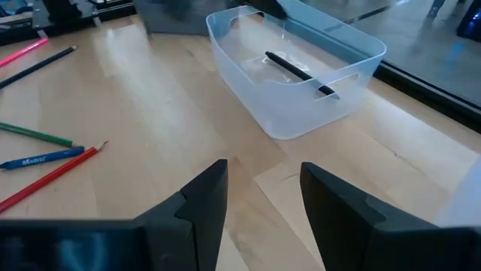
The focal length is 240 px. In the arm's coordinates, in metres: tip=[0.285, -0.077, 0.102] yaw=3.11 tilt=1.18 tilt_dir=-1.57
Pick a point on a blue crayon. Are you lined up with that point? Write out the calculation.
Blue crayon: pixel (47, 157)
Going straight down, the gripper lands at: (263, 265)
Error right in the image ≈ -0.229 m
Error up in the image ≈ 0.110 m
Image right, in the arm's axes = (cos(yaw), sin(yaw)) = (cos(3.11), sin(3.11)) = (-1.000, 0.032)
Image up, in the arm's axes = (-sin(yaw), cos(yaw)) = (-0.032, -1.000)
Move = error right × image right + error up × image up = -0.229 × (-1.000, 0.032) + 0.110 × (-0.032, -1.000) = (0.225, -0.117) m
New position = tip + move = (0.285, -0.077) + (0.225, -0.117) = (0.510, -0.194) m
Distance to move = √(0.225² + (-0.117)²) = 0.254 m
Lined up (within 0.02 m)? 0.254 ≥ 0.02, so no
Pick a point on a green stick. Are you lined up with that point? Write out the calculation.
Green stick: pixel (61, 141)
Going straight down, the gripper lands at: (263, 265)
Error right in the image ≈ -0.226 m
Error up in the image ≈ 0.135 m
Image right, in the arm's axes = (cos(yaw), sin(yaw)) = (cos(3.11), sin(3.11)) = (-1.000, 0.032)
Image up, in the arm's axes = (-sin(yaw), cos(yaw)) = (-0.032, -1.000)
Move = error right × image right + error up × image up = -0.226 × (-1.000, 0.032) + 0.135 × (-0.032, -1.000) = (0.222, -0.142) m
New position = tip + move = (0.285, -0.077) + (0.222, -0.142) = (0.507, -0.219) m
Distance to move = √(0.222² + (-0.142)²) = 0.264 m
Lined up (within 0.02 m)? 0.264 ≥ 0.02, so no
